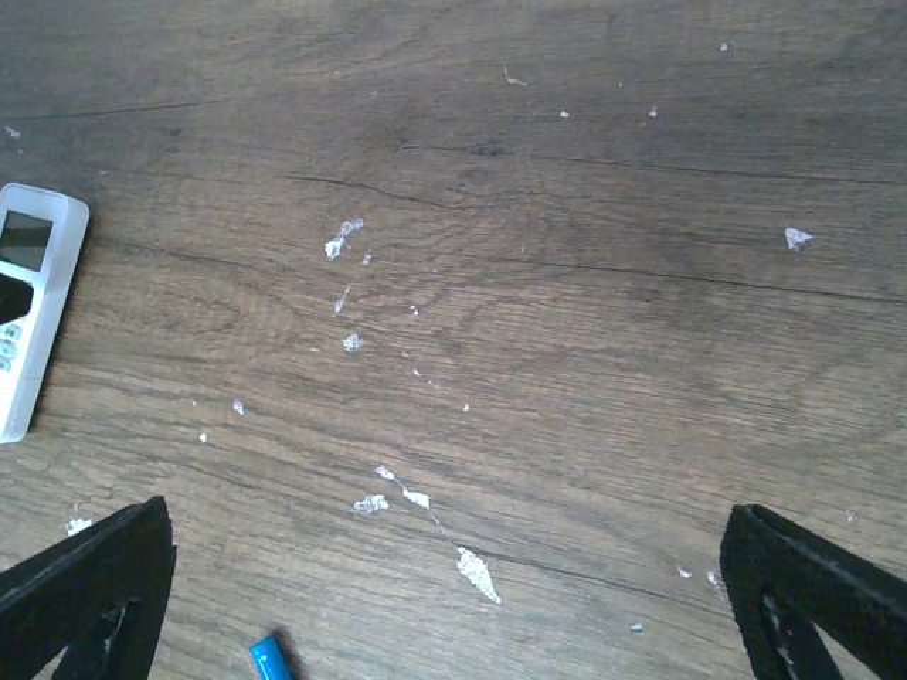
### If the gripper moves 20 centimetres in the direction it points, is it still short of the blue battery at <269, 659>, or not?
No

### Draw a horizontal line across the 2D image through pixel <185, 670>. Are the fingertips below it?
No.

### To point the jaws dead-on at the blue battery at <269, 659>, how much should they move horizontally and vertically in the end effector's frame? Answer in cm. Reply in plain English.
Slide 7.6 centimetres to the left and 14.0 centimetres down.

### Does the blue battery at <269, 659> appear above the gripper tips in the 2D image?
No.

